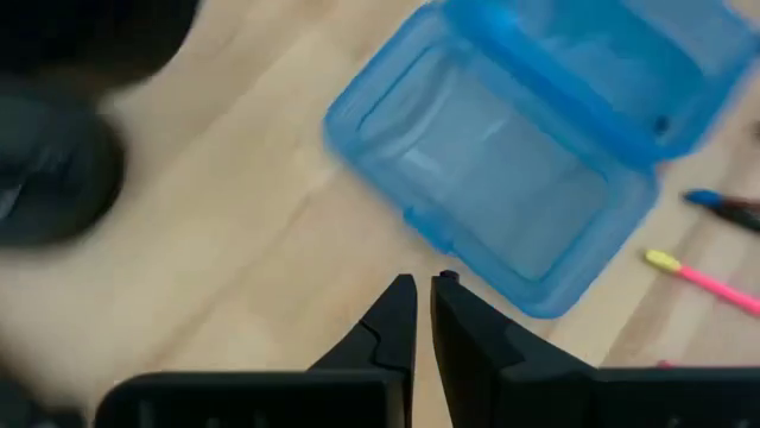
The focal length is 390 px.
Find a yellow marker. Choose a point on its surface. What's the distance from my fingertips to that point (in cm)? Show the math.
Where the fingertips would meet: pixel (418, 285), depth ≈ 11.0 cm
Yellow marker: pixel (660, 259), depth ≈ 27.8 cm
Ahead = object depth - fingertip depth = 27.8 - 11.0 = 16.8 cm
Right of the fingertips ≈ 19.3 cm
Down from the fingertips ≈ 1.1 cm
Distance = √(ahead² + right² + down²) = √(16.8² + 19.3² + 1.1²) = 25.6 cm
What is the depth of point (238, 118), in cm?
27.4
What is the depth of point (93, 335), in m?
0.25
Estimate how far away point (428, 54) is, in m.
0.29
